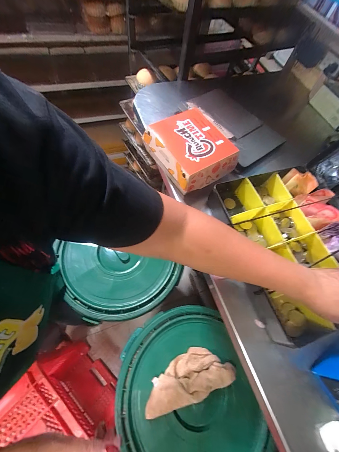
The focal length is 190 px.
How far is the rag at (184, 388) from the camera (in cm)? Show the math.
Edge pixels: (144, 414), (232, 364)
True span ≈ 27.9 cm
Apparent span = sqrt((232 - 144)^2 + (414 - 364)^2) = 101 px
Depth = focal length * true span / apparent span = 190 * 27.9 / 101 = 52.5 cm
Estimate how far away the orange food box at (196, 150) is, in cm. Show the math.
Edge pixels: (166, 117), (217, 181)
True span ≈ 17.9 cm
Apparent span = sqrt((217 - 166)^2 + (181 - 117)^2) = 82 px
Depth = focal length * true span / apparent span = 190 * 17.9 / 82 = 41.5 cm
